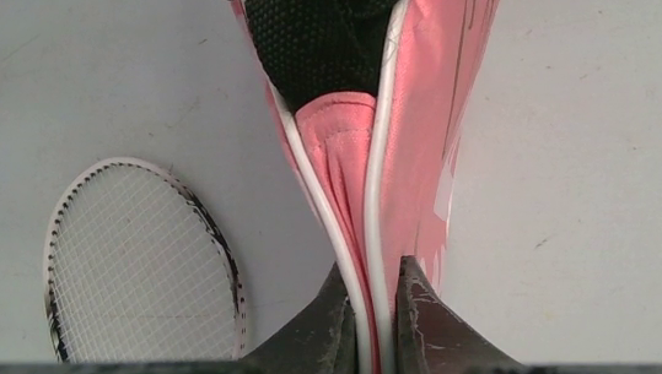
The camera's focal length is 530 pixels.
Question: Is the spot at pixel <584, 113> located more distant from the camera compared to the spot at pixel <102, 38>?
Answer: nope

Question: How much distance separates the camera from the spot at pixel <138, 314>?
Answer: 17.6 in

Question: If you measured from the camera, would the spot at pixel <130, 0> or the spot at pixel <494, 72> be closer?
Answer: the spot at pixel <494, 72>

